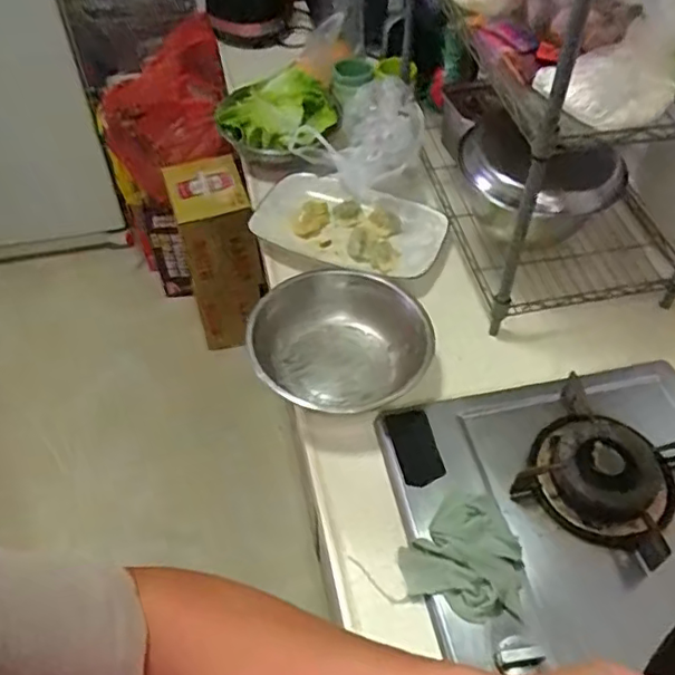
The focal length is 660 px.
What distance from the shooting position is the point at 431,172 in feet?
3.549

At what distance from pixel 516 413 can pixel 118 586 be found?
1.822ft

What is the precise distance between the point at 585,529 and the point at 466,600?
165 millimetres

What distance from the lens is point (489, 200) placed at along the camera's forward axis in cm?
91.6

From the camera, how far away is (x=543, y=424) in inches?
31.48

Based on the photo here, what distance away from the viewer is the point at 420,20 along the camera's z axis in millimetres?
1055

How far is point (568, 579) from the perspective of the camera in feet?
2.351

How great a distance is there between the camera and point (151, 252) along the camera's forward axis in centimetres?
206.3

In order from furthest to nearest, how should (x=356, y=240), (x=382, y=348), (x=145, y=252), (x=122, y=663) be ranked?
1. (x=145, y=252)
2. (x=356, y=240)
3. (x=382, y=348)
4. (x=122, y=663)

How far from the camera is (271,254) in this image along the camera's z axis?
40.90 inches

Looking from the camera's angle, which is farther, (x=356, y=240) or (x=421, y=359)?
(x=356, y=240)

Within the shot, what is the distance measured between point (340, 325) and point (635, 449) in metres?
0.402

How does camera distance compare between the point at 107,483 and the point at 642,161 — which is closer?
the point at 642,161

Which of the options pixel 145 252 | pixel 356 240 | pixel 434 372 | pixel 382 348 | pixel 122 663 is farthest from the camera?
pixel 145 252

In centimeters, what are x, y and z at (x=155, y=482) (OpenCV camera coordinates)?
(-58.1, 46.3, 209.7)

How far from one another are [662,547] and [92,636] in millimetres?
598

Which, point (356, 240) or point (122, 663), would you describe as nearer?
point (122, 663)

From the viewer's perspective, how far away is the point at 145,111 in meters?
1.633

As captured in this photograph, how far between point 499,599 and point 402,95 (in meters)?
0.756

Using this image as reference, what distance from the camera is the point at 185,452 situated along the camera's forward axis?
7.033 feet

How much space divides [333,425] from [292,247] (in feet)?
1.092

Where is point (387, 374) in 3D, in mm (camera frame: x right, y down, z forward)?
(68, 50, 886)

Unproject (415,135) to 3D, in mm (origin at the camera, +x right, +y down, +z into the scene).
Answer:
(125, -324, 1052)
